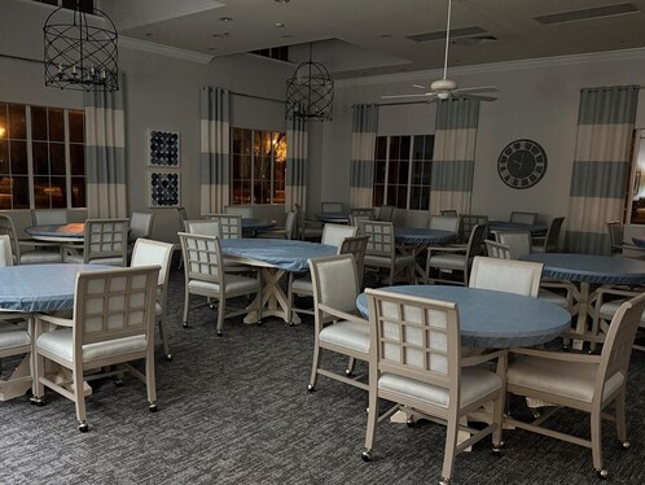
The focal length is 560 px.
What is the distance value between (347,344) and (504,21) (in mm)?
4812

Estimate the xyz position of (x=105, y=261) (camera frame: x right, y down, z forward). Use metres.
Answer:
(-2.25, 0.20, 5.73)

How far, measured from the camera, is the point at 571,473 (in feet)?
8.76

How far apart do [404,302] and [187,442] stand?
1.36 meters

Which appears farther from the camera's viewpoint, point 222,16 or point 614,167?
point 614,167

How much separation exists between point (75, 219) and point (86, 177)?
609 mm

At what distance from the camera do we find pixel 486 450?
2847 millimetres

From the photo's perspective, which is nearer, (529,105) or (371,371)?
(371,371)

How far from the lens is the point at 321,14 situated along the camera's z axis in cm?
628

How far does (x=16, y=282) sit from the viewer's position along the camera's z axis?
10.7 feet

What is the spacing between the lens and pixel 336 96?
1097 centimetres

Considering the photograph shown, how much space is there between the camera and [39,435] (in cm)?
283

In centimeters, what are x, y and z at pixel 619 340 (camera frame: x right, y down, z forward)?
(136, 45, 257)

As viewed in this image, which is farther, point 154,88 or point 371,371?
point 154,88

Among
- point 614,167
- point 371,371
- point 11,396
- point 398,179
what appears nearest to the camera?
point 371,371

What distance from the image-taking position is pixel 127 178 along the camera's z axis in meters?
8.10

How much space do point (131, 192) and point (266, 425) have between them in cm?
598

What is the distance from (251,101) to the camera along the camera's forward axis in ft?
32.3

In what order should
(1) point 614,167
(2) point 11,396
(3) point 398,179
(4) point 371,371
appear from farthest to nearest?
(3) point 398,179, (1) point 614,167, (2) point 11,396, (4) point 371,371

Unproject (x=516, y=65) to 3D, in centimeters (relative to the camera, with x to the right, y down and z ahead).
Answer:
(293, -267, 861)

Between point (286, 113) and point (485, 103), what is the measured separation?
3.28 meters

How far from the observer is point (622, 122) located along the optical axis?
773 cm

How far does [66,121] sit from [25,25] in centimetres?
122
